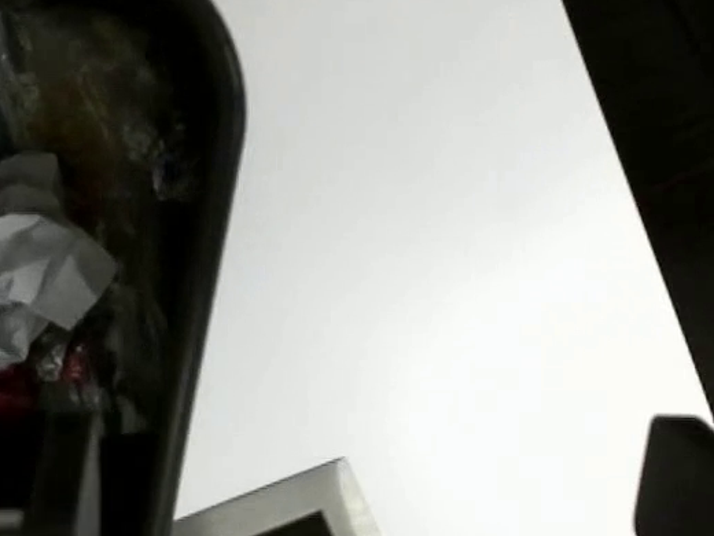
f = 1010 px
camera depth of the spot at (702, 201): 1.223 metres.
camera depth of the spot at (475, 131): 0.371 metres.
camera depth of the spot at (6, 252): 0.298 metres.
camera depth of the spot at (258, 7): 0.352 metres.
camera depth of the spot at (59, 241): 0.306 metres.
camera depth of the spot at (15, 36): 0.337 metres.
